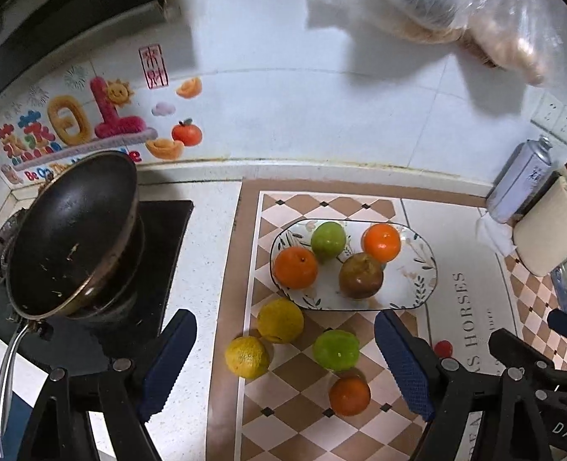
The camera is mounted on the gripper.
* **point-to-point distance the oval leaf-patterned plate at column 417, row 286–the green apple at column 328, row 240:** 0.170 m.
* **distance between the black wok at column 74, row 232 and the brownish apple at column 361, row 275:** 0.505 m.
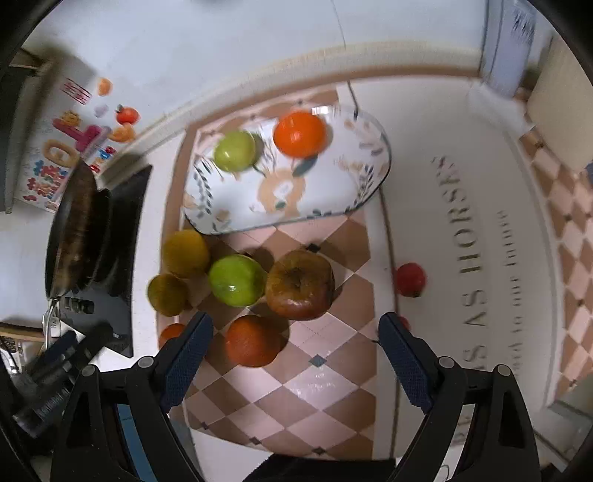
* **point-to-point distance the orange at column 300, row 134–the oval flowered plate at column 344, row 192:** 0.080 m.
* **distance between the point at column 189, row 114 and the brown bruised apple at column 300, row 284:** 0.408 m.
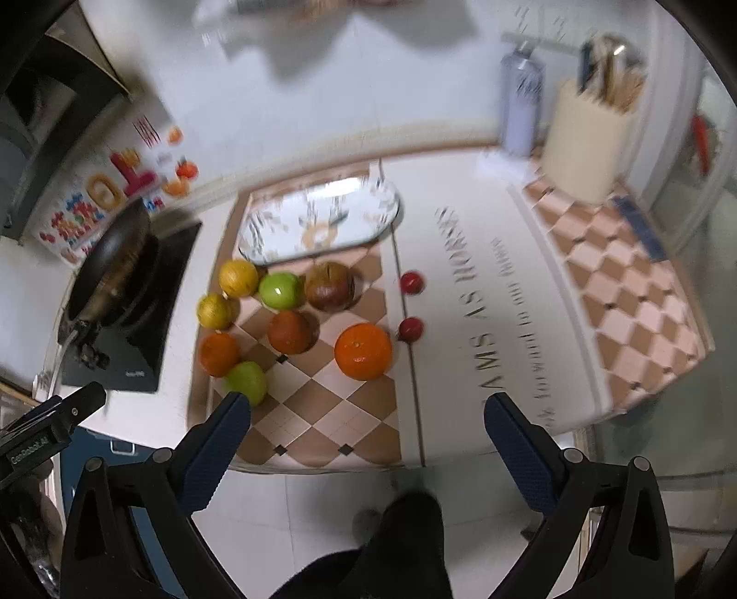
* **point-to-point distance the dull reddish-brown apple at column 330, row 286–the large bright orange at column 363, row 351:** 0.097 m.
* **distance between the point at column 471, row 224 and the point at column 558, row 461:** 0.400 m.
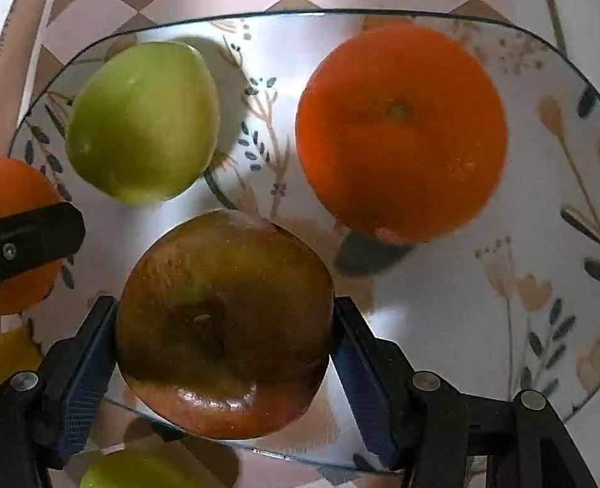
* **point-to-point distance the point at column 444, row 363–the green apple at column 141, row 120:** 0.133 m.
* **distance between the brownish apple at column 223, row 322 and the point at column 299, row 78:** 0.097 m.
